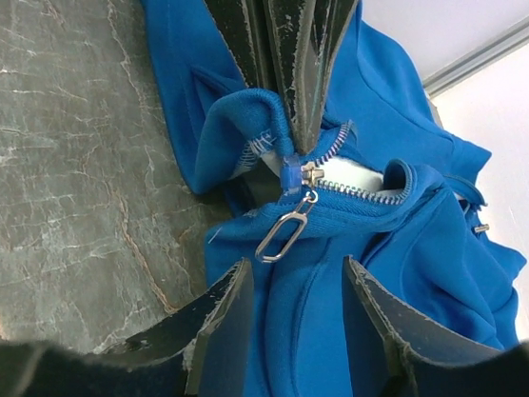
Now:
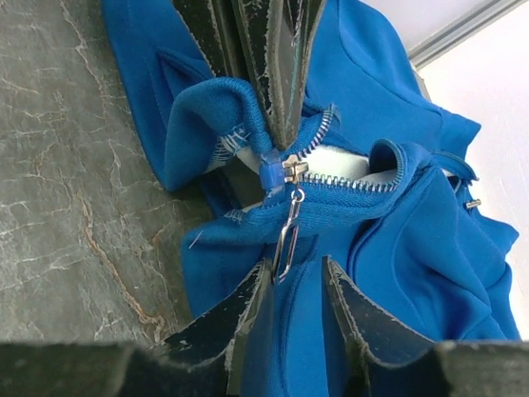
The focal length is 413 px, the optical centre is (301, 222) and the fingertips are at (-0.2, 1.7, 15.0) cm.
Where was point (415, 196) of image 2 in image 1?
[425, 215]
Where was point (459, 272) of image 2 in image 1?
[465, 292]
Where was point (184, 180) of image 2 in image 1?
[210, 184]
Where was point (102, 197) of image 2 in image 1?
[137, 196]
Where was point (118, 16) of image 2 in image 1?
[159, 36]
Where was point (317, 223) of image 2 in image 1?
[327, 227]
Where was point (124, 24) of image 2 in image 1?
[164, 43]
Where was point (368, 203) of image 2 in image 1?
[375, 213]
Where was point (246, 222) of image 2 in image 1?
[261, 214]
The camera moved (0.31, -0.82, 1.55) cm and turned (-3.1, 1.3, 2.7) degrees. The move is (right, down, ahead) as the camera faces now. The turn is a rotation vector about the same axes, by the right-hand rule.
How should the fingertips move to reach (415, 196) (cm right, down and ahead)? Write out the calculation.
In image 1: (425, 215)
Lens distortion: small
Corrected for the turn = (425, 215) rotated by (3.1, -1.3, -2.7) degrees = (414, 187)
Disparity in y = 187 - 196 = -9 px, too small to triangulate
Depth by eye: about 28.7 cm
Right of the camera = (x - centre x) * depth / focal length = (415 - 301) * 28.7 / 413 = 7.9 cm
Down from the camera = (y - centre y) * depth / focal length = (196 - 222) * 28.7 / 413 = -1.8 cm
From the fingertips = (right, down, depth) - fingertips = (7.9, -1.8, 28.7) - (-0.2, 1.7, 15.0) = (8.1, -3.5, 13.7) cm
Is that point where the fingertips would close? no
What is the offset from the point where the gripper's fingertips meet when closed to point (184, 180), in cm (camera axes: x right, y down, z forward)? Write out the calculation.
In image 1: (210, 184)
Lens distortion: small, but there's too little parallax to triangulate reliably
Depth by eye: about 18.7 cm
Right of the camera = (x - centre x) * depth / focal length = (184 - 301) * 18.7 / 413 = -5.3 cm
Down from the camera = (y - centre y) * depth / focal length = (180 - 222) * 18.7 / 413 = -1.9 cm
From the fingertips = (right, down, depth) - fingertips = (-5.3, -1.9, 18.7) - (-0.2, 1.7, 15.0) = (-5.1, -3.6, 3.7) cm
Is that point where the fingertips would close? no
